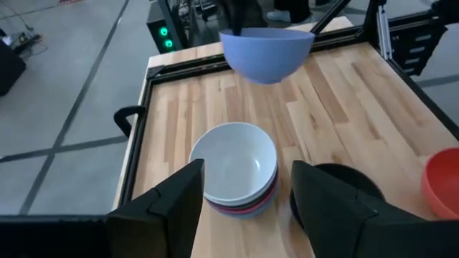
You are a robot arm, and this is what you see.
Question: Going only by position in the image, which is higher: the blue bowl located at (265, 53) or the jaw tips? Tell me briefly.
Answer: The blue bowl located at (265, 53) is higher in the image.

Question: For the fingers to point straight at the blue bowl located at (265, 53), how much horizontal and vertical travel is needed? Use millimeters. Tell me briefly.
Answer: Jog 38 millimetres right and 47 millimetres up.

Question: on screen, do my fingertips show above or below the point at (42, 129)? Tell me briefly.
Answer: In the picture, the fingertips are below the point at (42, 129).

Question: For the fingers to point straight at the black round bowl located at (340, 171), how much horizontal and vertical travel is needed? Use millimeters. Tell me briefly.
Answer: Jog 189 millimetres right and 159 millimetres down.

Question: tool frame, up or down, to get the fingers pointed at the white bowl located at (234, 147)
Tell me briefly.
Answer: Move down.

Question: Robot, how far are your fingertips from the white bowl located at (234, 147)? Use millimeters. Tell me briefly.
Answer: Close to 348 millimetres.

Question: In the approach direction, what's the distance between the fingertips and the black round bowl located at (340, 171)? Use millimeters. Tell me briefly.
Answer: Looks like 278 millimetres.

